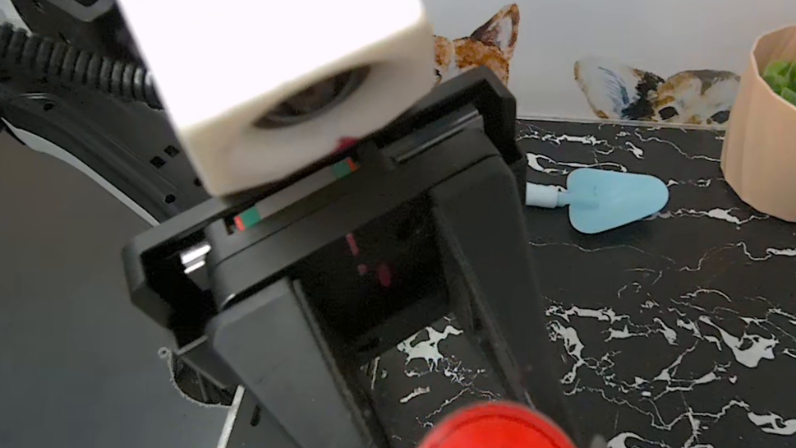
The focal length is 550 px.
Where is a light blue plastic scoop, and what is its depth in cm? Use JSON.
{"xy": [605, 199], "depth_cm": 50.1}
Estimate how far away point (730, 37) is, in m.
0.563
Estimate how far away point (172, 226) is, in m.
0.129
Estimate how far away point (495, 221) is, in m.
0.127
